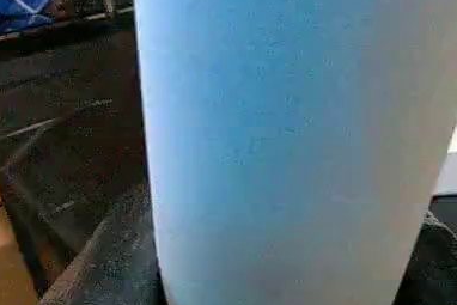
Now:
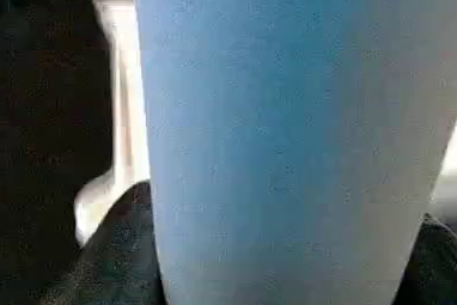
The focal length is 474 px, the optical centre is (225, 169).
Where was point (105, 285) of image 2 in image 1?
on the gripper
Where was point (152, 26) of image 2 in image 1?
on the gripper
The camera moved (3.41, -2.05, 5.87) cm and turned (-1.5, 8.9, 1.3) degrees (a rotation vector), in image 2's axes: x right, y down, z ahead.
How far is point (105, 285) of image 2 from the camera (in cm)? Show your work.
Match in image 1: it moves with the camera, so can't triangulate
Depth ~ 6.8 cm
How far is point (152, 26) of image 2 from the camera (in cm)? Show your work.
Match in image 1: it moves with the camera, so can't triangulate
Depth ~ 5.4 cm
